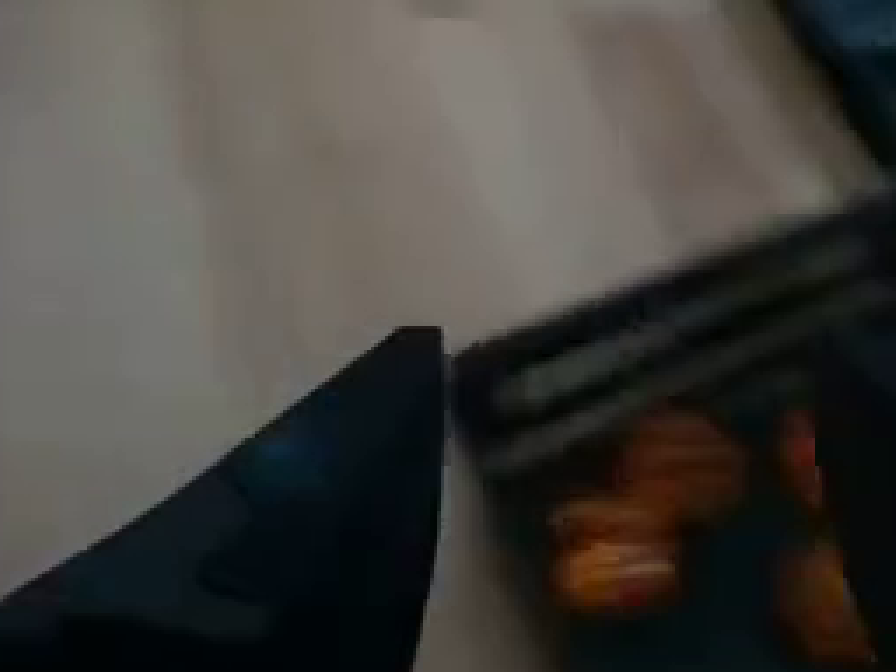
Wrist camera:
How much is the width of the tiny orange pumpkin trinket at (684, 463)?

0.8 in

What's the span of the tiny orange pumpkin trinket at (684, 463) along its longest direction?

1.1 in

